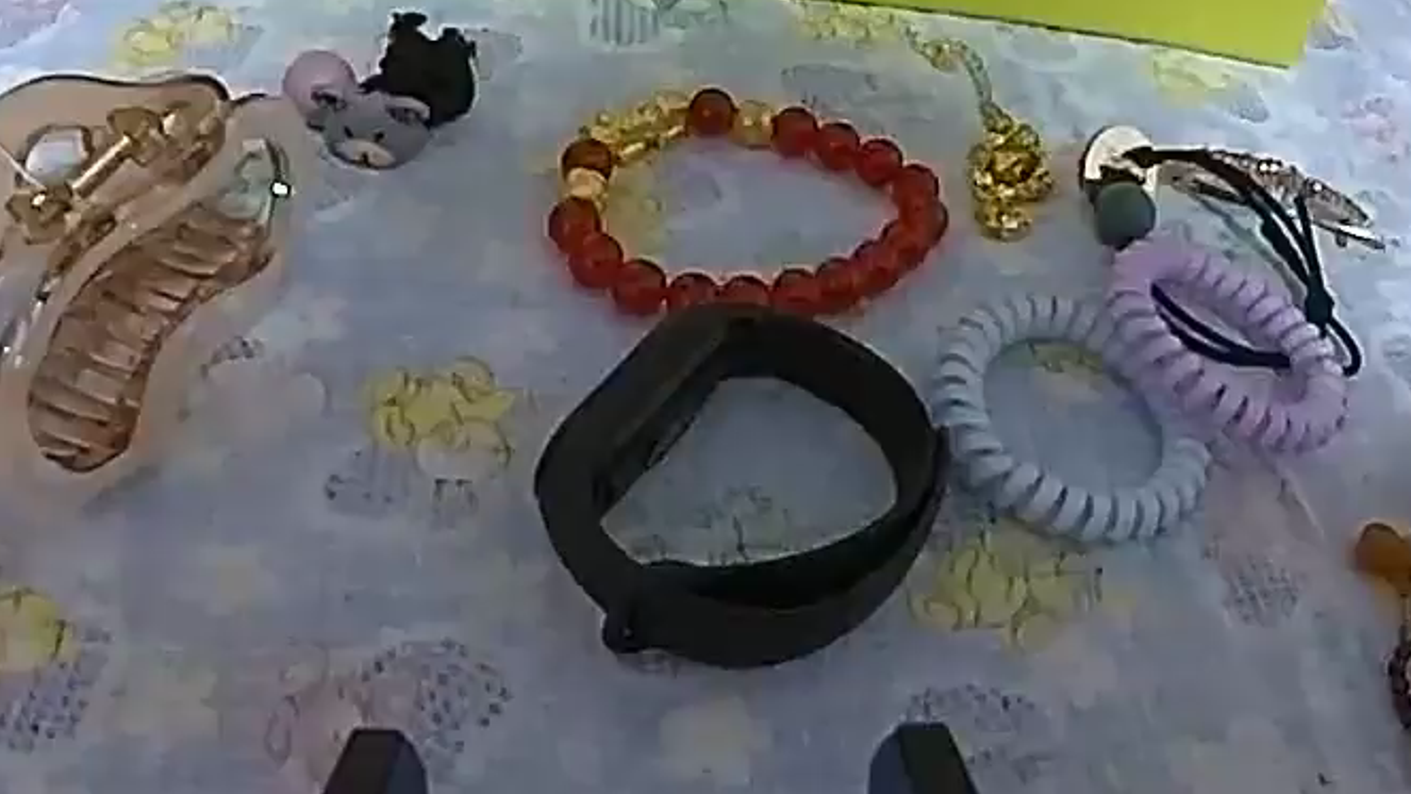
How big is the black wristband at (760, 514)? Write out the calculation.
Actual size ~ 5.3 cm
Edge pixels: (613, 371), (866, 618)
Size in the image = sqrt((866 - 613)**2 + (618 - 371)**2) = 354 px
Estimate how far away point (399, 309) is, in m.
0.227
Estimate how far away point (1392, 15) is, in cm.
35.4
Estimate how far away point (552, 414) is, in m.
0.215
